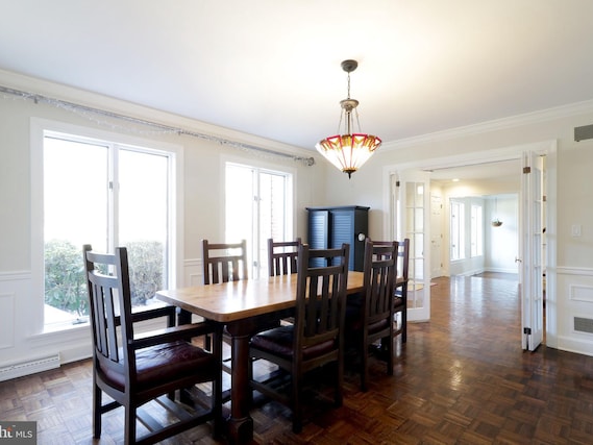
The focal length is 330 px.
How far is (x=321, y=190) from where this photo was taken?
5549 millimetres

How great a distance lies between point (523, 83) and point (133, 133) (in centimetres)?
371

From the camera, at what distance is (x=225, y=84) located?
289 centimetres

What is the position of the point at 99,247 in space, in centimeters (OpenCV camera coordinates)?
(-198, 25, 331)

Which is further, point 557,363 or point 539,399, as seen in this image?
point 557,363

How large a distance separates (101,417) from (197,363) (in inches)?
33.7

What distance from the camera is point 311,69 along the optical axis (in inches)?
102

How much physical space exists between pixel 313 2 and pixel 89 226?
286 centimetres

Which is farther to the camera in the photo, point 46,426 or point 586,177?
point 586,177

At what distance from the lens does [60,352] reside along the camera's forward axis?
9.73 feet

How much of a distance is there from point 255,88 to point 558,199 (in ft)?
10.7

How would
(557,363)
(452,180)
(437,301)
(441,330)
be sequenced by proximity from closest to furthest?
(557,363), (441,330), (437,301), (452,180)

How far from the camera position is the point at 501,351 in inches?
128

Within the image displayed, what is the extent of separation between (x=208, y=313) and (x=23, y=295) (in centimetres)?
211

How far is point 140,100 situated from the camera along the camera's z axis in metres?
3.28

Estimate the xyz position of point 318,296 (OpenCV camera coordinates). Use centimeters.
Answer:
(14, 49, 216)

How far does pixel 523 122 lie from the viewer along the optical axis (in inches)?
142

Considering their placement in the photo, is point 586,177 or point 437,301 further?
point 437,301

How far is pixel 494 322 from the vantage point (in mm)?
4262

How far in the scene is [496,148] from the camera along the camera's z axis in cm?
382

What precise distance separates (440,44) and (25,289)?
149 inches

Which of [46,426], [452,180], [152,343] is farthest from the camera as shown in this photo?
[452,180]

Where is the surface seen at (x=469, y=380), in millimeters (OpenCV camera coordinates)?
(1386, 1270, 2628)
